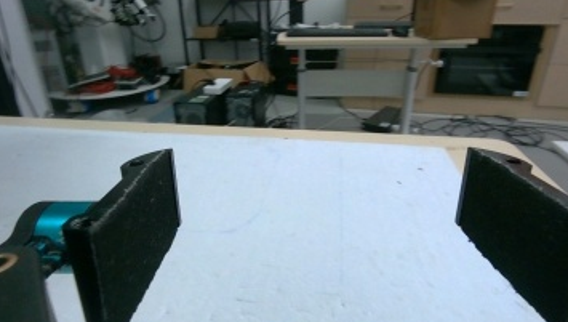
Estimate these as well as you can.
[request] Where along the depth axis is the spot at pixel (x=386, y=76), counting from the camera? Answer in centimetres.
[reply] 201.0 cm
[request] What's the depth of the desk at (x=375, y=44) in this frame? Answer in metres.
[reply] 1.443 m
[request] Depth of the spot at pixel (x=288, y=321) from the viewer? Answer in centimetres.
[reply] 20.3 cm
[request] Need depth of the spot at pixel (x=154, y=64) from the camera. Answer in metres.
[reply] 3.307 m
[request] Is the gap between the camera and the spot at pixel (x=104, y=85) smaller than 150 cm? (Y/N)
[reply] N
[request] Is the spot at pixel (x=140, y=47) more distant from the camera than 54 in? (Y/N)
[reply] Y
